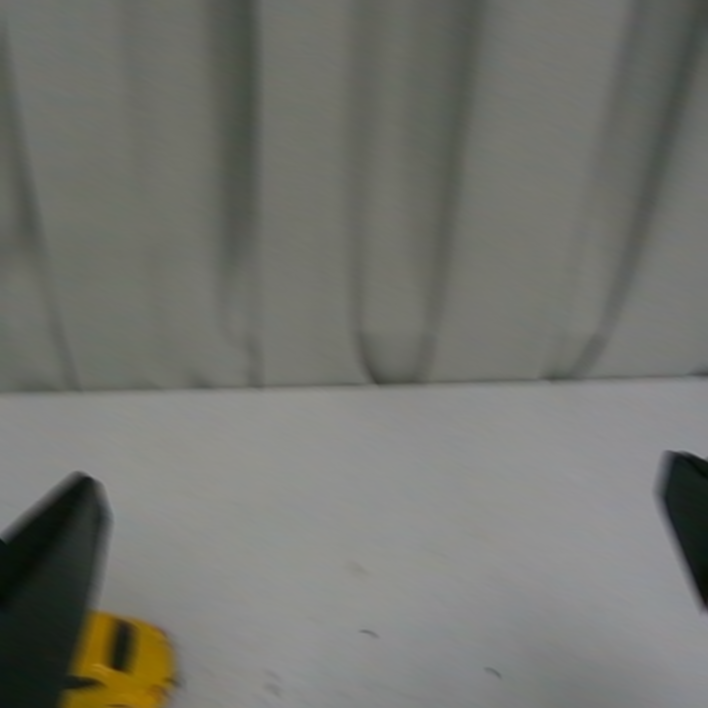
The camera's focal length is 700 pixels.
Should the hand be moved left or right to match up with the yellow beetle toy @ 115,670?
left
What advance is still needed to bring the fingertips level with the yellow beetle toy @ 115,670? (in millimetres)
119
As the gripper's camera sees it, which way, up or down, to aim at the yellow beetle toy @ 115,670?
down
